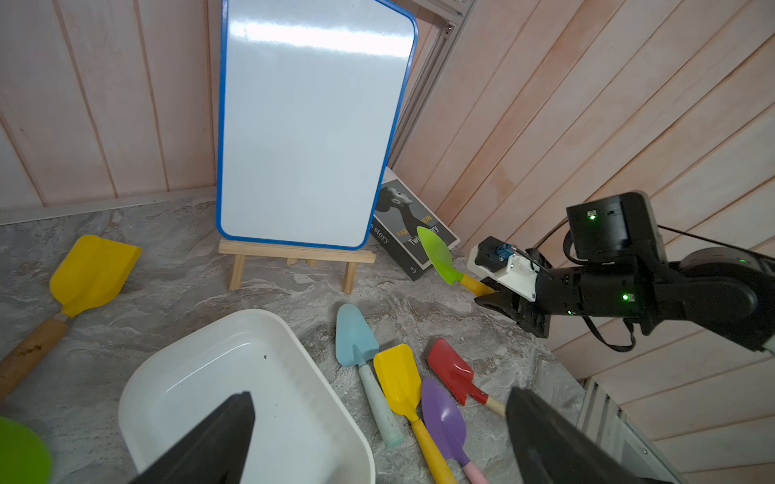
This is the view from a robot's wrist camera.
Which is closer to the tips of the gripper's fingers, the light blue shovel at pixel [356, 340] or the red shovel at pixel [453, 370]?
A. the light blue shovel
B. the red shovel
A

To get the light blue shovel at pixel [356, 340] to the yellow handle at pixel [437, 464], which way does it have to go in the frame: down or up?
A. down
B. up
A

To back off from the yellow handle, should the gripper slide right or left?
A. left
B. right
A

